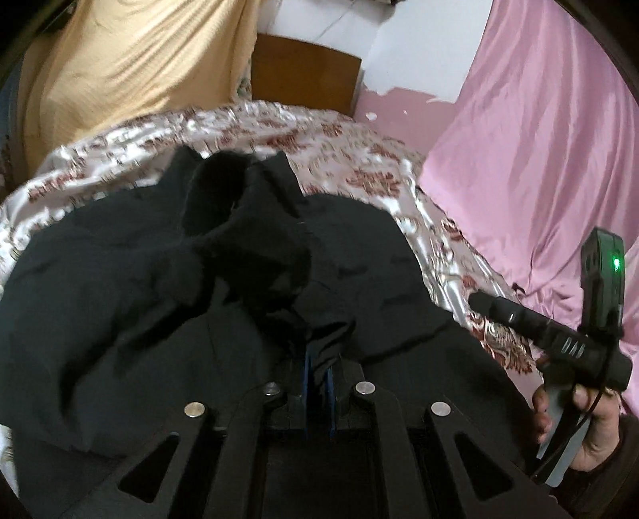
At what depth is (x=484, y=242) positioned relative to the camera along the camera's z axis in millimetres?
519

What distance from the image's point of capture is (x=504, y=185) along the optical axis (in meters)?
0.54

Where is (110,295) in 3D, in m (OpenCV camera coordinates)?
(-0.167, 0.014, 0.149)

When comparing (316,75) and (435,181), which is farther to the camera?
(316,75)

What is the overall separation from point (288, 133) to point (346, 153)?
195mm

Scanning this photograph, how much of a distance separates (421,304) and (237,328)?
213 mm

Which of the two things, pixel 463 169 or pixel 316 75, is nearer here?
pixel 463 169

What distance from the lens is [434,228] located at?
46.1cm

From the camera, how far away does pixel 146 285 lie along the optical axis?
164 mm

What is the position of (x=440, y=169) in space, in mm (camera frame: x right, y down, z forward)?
(407, -355, 675)

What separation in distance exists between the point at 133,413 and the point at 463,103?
3.434 ft

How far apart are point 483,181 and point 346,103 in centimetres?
122.0

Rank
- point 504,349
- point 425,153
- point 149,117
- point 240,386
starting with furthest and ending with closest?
point 425,153
point 149,117
point 504,349
point 240,386

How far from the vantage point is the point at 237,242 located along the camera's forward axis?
166mm

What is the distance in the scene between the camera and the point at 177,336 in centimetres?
15.2

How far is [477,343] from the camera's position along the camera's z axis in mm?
247

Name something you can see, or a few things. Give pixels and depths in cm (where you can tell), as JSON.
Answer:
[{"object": "black garment", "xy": [160, 304], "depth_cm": 16.0}, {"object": "floral bedspread", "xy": [340, 144], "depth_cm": 77.3}, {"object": "wooden headboard", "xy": [304, 76], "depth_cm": 114.0}, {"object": "tan cloth", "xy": [132, 68]}, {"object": "green light", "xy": [617, 264]}, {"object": "pink cloth", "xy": [539, 140]}]

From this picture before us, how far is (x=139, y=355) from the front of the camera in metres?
0.14
